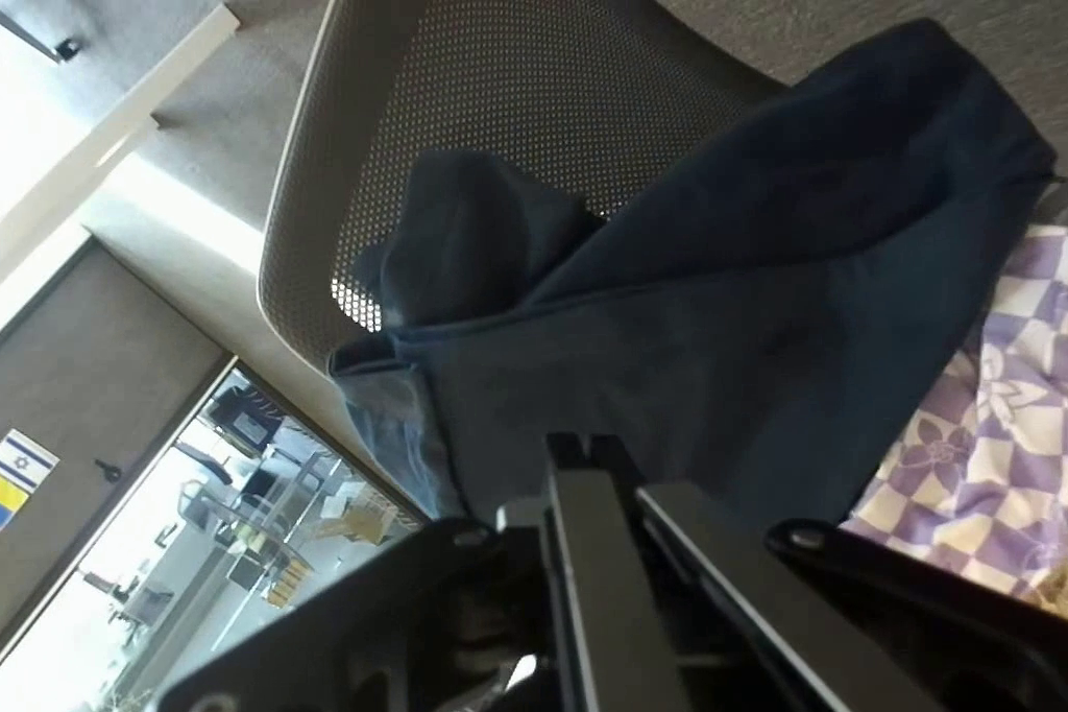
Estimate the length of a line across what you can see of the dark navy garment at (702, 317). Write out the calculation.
Physical span ≈ 23.4 cm
Edges: (350, 413), (1022, 231)
Apparent span = sqrt((1022 - 350)^2 + (413 - 231)^2) = 696 px
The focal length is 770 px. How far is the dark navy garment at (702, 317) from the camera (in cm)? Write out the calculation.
Distance = focal length * physical span / apparent span = 770 * 23.4 / 696 = 25.9 cm
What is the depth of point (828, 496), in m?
0.251
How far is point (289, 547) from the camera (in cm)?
493.2
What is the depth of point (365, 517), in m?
5.103
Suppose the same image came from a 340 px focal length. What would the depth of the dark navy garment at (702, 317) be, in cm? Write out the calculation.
Distance = focal length * physical span / apparent span = 340 * 23.4 / 696 = 11.4 cm
